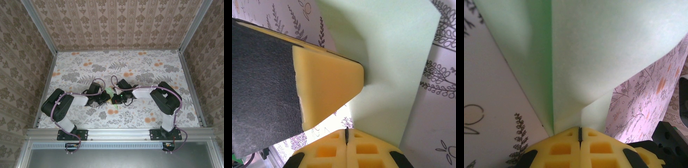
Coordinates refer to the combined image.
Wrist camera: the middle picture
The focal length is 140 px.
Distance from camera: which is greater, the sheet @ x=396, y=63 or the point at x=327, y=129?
the point at x=327, y=129
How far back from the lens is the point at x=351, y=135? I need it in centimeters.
7.9 cm
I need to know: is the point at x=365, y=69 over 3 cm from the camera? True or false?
true
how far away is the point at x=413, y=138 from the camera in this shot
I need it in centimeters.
7.0 cm
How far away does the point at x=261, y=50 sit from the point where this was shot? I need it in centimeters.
4.7 cm
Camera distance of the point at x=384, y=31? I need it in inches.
2.6 in
